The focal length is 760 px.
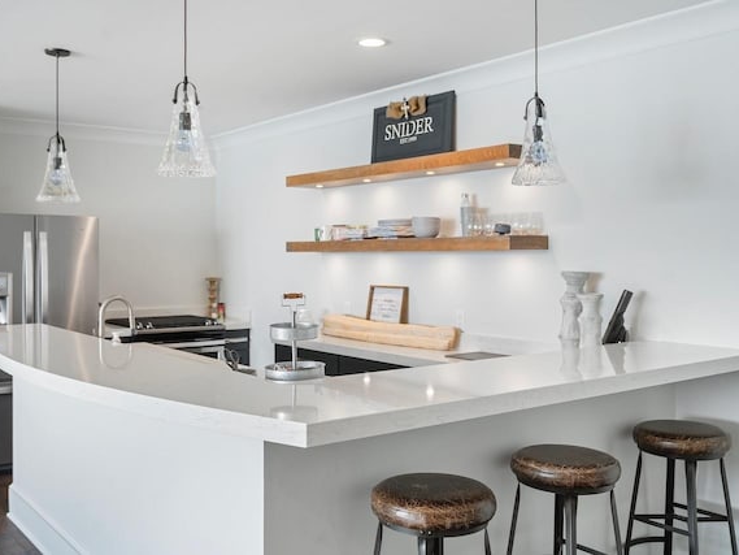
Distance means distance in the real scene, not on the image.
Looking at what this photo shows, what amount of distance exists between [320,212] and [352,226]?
2.01ft

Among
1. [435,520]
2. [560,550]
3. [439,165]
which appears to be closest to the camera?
[435,520]

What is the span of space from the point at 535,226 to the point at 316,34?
150 cm

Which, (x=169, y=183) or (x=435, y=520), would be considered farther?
(x=169, y=183)

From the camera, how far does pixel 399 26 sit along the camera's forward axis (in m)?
3.50

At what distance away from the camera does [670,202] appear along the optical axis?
3482 mm

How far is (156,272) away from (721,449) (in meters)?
4.90

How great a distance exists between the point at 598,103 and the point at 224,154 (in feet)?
12.8

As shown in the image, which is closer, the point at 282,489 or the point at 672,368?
the point at 282,489

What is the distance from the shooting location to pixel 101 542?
3.06 m

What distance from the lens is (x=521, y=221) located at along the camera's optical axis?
13.5ft

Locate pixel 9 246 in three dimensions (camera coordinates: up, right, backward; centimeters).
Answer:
(21, -245, -520)

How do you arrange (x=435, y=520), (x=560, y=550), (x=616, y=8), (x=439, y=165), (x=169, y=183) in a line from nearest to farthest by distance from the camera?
(x=435, y=520) → (x=560, y=550) → (x=616, y=8) → (x=439, y=165) → (x=169, y=183)

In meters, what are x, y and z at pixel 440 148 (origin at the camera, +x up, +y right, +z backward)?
(0.76, 0.42, -4.50)

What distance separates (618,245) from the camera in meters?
3.68

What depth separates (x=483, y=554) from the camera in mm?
2674

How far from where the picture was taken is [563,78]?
3.91 m

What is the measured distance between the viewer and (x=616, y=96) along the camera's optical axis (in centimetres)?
368

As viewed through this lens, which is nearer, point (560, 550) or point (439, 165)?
point (560, 550)

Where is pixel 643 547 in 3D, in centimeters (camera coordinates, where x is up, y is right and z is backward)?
(-123, 124, -347)

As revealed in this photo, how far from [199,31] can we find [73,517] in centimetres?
228

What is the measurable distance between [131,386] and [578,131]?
8.49ft

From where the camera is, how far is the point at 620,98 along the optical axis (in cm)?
367
